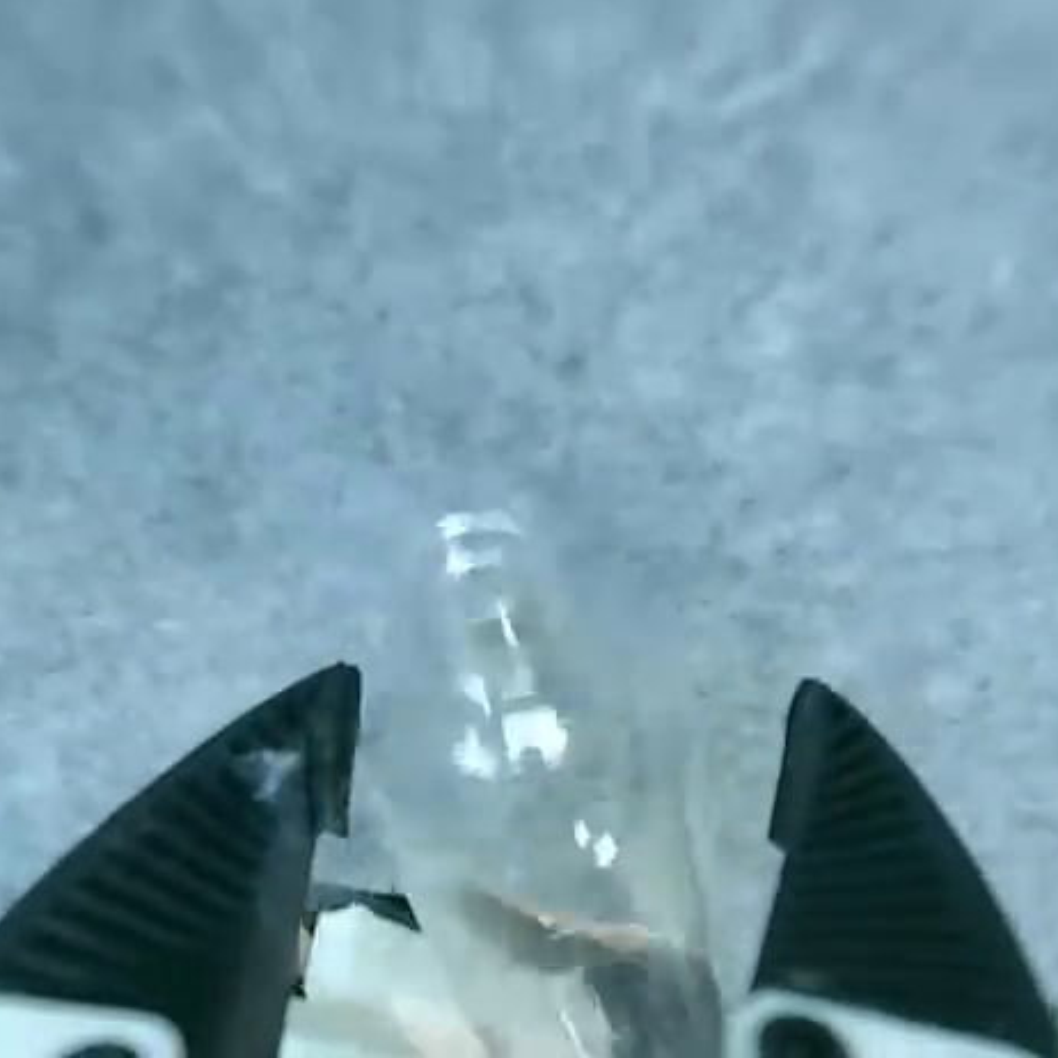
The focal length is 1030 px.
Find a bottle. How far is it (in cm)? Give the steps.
Location: (516, 807)
Endpoints: (388, 820), (656, 772)
Size in pixels = √((656 − 388)² + (820 − 772)²) = 272 px
Actual size ≈ 4.6 cm
Distance from the camera = focal length × actual size / size in pixels = 1030 × 4.6 / 272 = 17.4 cm
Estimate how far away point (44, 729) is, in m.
0.167
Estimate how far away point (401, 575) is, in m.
0.142
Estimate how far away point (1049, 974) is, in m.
0.181
